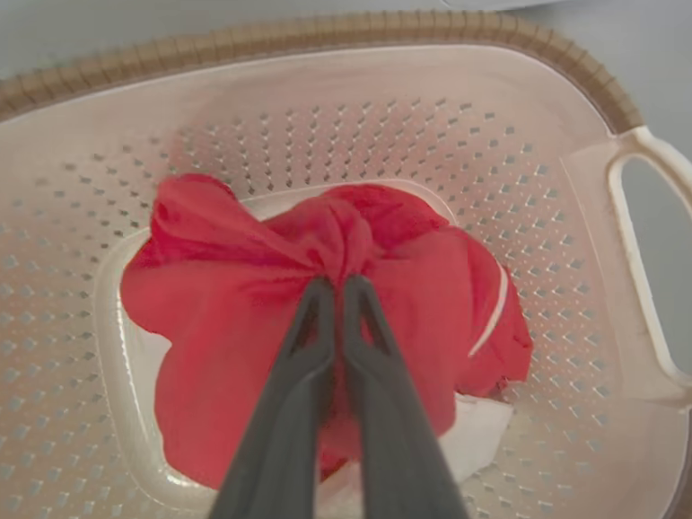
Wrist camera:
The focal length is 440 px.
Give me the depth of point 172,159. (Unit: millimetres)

Somewhere near 221 millimetres.

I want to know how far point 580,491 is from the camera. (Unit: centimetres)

Depth: 21.3 centimetres.

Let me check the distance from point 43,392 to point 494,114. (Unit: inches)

~10.1 inches

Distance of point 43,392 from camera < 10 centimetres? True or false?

false

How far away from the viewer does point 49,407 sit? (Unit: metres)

Somewhere near 0.202 metres.

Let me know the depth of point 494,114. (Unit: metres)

It's about 0.228 metres away.

